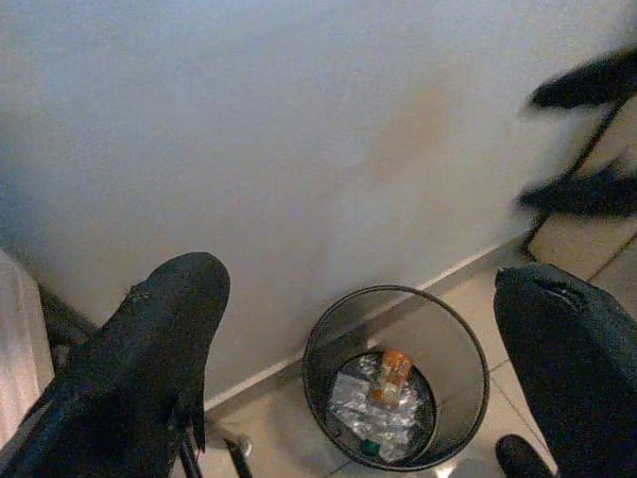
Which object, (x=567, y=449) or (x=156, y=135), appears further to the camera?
(x=156, y=135)

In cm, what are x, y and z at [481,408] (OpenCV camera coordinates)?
(21.4, 22.2, 56.3)

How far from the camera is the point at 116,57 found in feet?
0.72

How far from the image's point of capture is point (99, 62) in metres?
0.22

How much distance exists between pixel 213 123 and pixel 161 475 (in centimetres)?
24.7

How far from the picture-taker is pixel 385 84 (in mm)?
353

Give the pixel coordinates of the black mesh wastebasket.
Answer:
(331,343)

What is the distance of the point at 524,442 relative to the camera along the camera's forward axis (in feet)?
2.44

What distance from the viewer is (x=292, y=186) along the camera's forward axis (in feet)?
1.27

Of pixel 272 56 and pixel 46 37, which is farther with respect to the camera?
pixel 272 56

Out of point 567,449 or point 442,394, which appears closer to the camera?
point 567,449

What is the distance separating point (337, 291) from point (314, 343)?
0.08 m

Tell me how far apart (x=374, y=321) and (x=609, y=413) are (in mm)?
689

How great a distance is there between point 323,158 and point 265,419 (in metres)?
0.55

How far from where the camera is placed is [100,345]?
66 millimetres

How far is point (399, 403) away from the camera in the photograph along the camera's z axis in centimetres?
73.5

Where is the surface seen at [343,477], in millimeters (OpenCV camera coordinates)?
(41, 395, 713)

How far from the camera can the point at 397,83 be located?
1.180 ft
